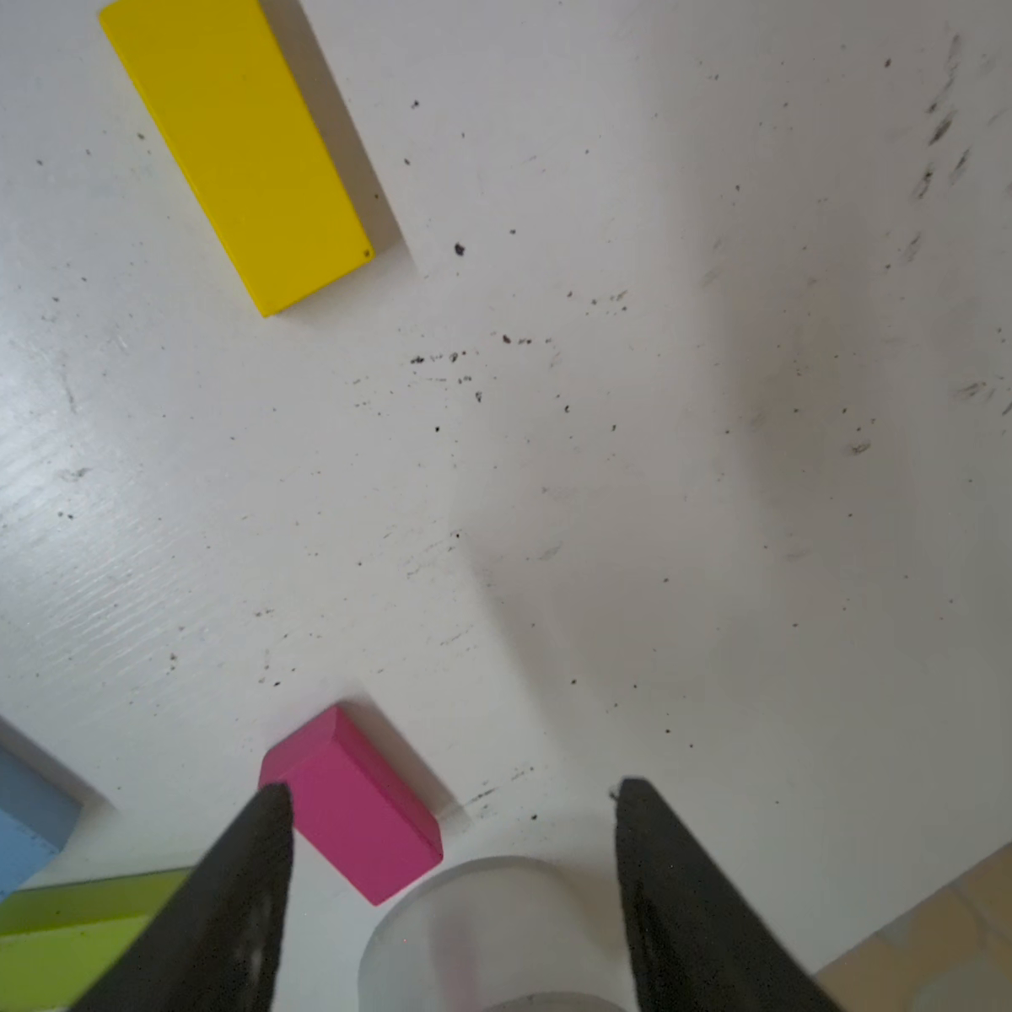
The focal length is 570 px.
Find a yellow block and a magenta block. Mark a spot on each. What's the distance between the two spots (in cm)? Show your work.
Yellow block: at (201, 54), depth: about 11.8 cm
Magenta block: at (364, 820), depth: about 17.6 cm
Difference across the image: about 18.1 cm
Depth difference = 17.6 - 11.8 = 5.8 cm
Straight-line distance = sqrt(difference across the image^2 + depth difference^2) = sqrt(18.1^2 + 5.8^2) = 19.0 cm
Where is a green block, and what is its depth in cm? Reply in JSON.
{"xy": [56, 933], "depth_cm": 16.7}
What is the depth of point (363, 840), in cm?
17.8
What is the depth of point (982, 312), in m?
0.204
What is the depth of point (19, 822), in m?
0.155
